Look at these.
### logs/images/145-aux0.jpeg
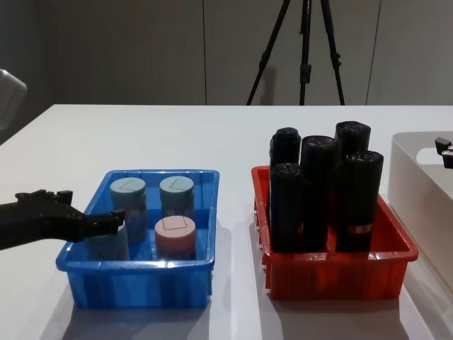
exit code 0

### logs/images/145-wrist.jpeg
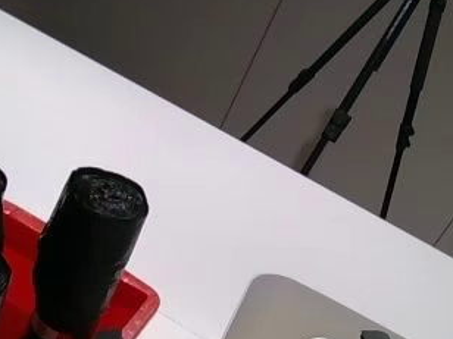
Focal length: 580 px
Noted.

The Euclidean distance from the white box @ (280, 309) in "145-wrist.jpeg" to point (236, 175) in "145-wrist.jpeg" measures 45.4 cm.
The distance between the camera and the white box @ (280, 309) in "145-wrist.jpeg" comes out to 43.1 cm.
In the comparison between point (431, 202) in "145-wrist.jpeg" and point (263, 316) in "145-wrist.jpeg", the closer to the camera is point (263, 316) in "145-wrist.jpeg".
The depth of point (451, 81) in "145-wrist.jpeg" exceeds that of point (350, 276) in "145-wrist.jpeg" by 188.3 cm.
